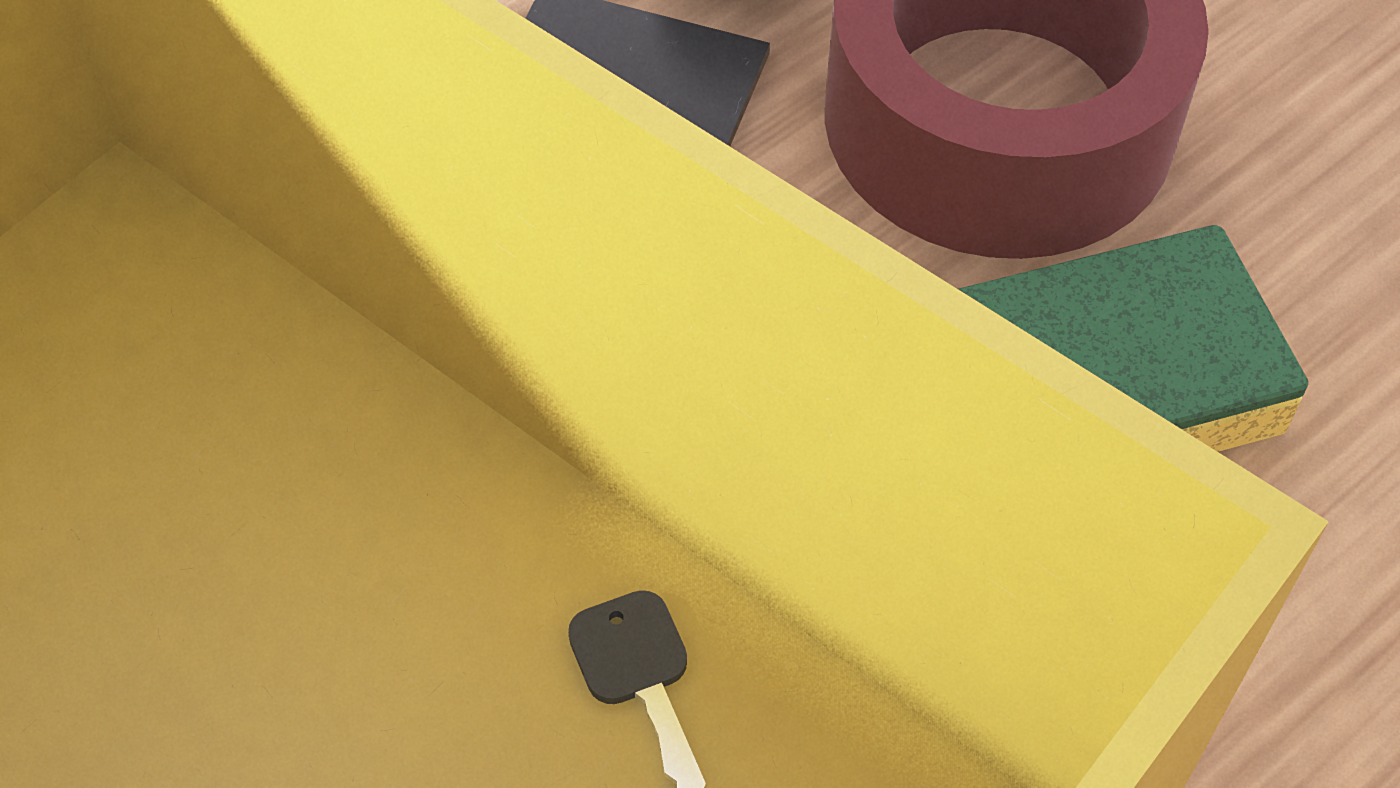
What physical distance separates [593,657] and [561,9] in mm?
233

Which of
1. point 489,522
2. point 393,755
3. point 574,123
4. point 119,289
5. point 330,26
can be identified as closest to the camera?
point 574,123

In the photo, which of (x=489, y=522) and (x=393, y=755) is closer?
(x=393, y=755)

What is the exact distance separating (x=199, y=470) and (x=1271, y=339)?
11.89 inches

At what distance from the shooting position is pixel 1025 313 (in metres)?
0.575

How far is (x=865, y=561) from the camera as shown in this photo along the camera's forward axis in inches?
19.42

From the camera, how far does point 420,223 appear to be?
1.737 feet

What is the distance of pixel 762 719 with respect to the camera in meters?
0.533

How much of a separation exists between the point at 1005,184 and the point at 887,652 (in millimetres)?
149

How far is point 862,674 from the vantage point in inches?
21.25

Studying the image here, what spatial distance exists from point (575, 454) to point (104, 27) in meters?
0.181

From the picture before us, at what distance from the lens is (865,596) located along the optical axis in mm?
507

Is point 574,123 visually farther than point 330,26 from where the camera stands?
No

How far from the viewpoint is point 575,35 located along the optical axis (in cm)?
65.9

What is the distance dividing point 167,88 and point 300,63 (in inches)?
3.40

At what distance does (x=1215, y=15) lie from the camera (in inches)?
26.50

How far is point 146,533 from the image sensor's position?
1.841 feet

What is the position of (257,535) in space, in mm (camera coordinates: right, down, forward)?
(-121, 39, 561)

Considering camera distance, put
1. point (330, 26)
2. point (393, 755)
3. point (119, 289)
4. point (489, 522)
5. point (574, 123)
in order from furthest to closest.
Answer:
point (119, 289) → point (489, 522) → point (393, 755) → point (330, 26) → point (574, 123)

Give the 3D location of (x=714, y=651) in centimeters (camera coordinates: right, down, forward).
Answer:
(0.4, 6.8, 54.3)

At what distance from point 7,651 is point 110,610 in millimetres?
28

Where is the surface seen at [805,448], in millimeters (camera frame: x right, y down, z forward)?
(24, 13, 474)
